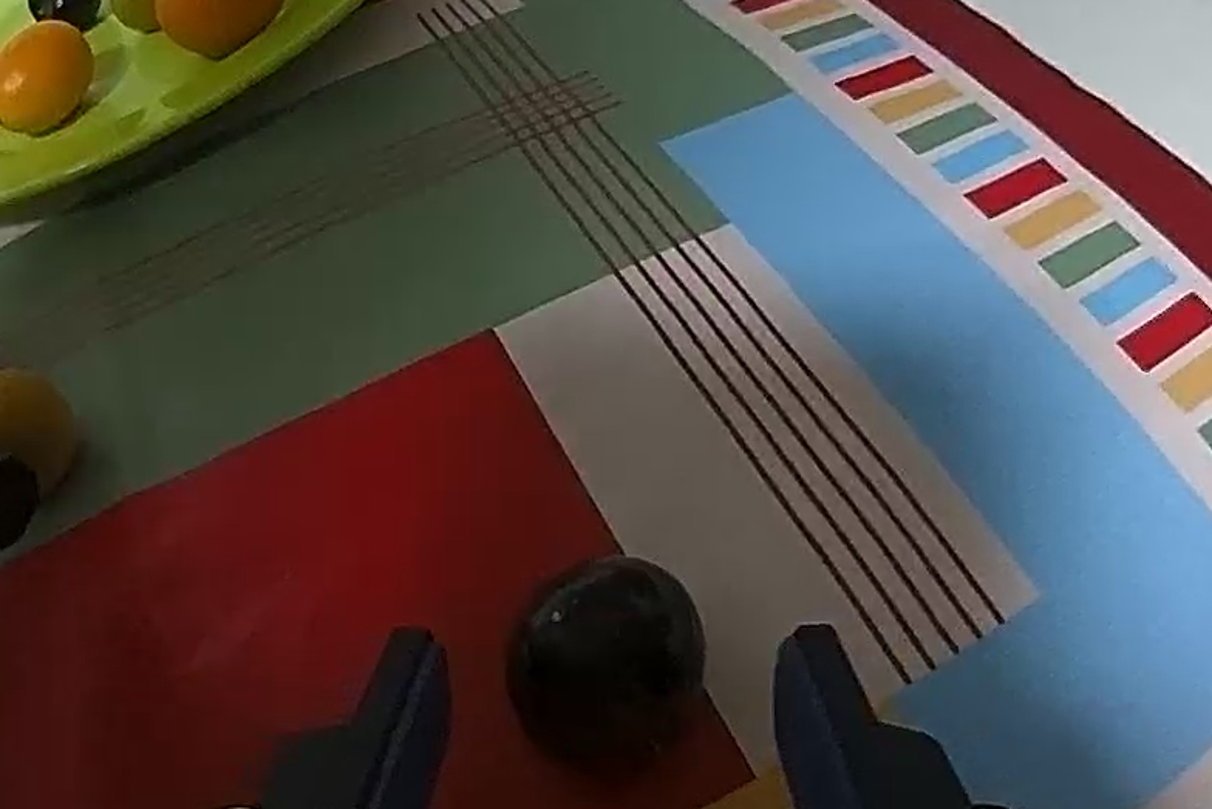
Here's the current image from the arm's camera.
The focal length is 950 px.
How broad is the dark plum at (609, 665) (cm)? Answer in JSON.
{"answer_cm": 2.6}
Which has the larger distance to the camera, the patterned mat at (908, 322) or the dark plum at (609, 665)? Answer in JSON.
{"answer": "patterned mat"}
